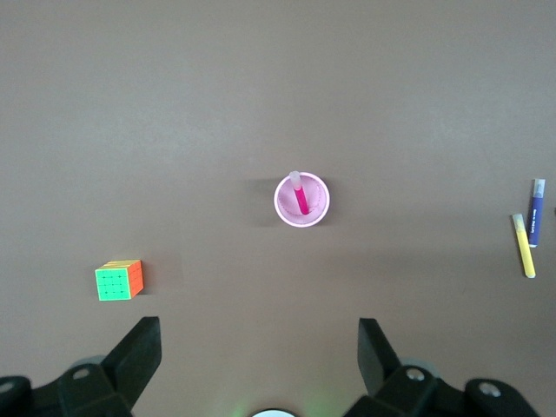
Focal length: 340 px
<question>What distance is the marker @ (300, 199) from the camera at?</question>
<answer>around 59.3 centimeters</answer>
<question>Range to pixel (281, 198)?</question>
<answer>around 63.3 centimeters</answer>
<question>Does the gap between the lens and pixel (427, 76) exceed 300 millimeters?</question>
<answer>yep</answer>
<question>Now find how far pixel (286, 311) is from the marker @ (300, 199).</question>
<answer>around 23.8 centimeters</answer>
